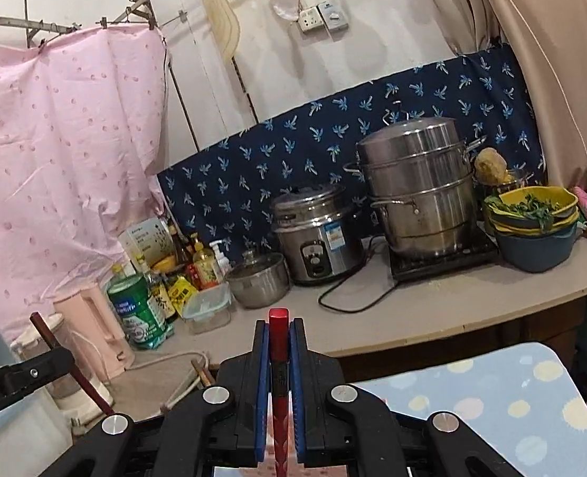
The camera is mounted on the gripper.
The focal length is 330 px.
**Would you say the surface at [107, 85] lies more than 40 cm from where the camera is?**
yes

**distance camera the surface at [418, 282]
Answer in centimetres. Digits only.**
76.1

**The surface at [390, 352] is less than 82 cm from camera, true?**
yes

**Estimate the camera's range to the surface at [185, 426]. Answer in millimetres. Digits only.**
62

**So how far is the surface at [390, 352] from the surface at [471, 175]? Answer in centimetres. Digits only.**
46.0

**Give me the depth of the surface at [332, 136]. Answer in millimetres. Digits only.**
1060

